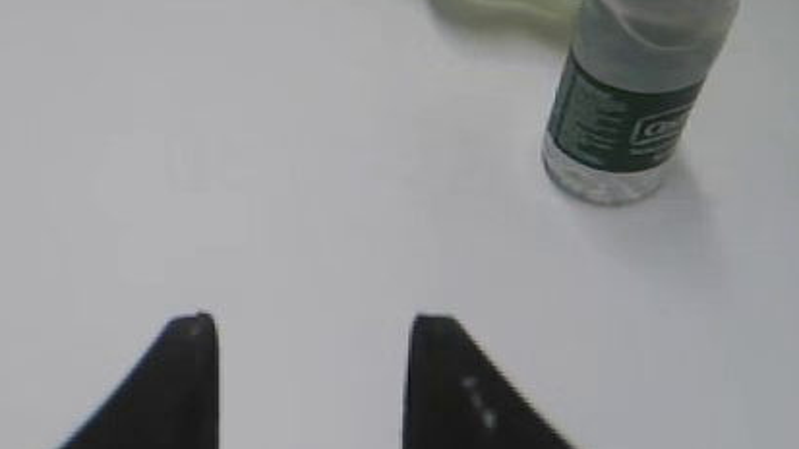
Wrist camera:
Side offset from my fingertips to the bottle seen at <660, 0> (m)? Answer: From here, 0.138 meters to the right.
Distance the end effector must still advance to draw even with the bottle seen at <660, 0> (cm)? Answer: Around 26.1 centimeters to go.
